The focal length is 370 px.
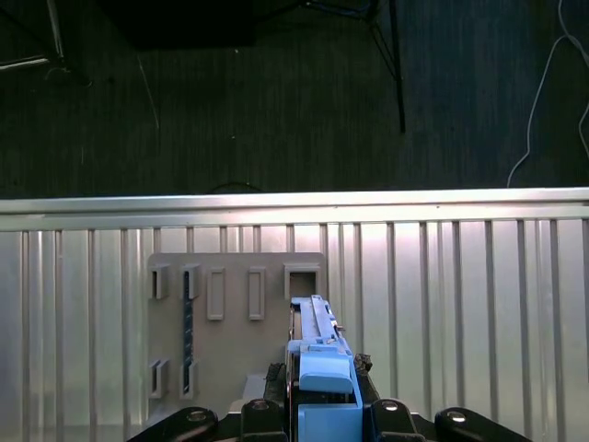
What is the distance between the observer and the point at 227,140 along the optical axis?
1250 millimetres

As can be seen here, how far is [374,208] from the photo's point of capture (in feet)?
1.43

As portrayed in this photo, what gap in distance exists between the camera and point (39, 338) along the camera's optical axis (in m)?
0.43

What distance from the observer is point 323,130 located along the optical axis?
1.26m

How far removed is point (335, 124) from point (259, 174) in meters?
0.32

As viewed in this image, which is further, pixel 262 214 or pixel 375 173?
pixel 375 173

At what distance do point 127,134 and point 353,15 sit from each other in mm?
878

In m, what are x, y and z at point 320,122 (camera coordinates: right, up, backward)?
(0.090, 0.356, -1.258)

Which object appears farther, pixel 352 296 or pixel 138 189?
pixel 138 189

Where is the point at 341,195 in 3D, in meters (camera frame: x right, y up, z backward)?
(0.056, 0.035, -0.434)

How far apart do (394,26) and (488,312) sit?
968 mm

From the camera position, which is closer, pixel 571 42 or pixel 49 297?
pixel 49 297

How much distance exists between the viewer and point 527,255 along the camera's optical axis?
43.6 cm

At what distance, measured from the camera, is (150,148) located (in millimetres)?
1247

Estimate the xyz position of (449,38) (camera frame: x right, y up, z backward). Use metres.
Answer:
(0.554, 0.669, -1.290)

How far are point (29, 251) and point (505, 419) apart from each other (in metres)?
0.60

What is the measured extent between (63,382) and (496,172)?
1.35 m

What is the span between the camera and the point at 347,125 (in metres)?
1.26

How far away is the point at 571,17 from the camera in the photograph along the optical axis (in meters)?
1.31

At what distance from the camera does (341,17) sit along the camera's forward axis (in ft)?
4.17

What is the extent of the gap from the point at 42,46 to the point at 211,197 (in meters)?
1.02
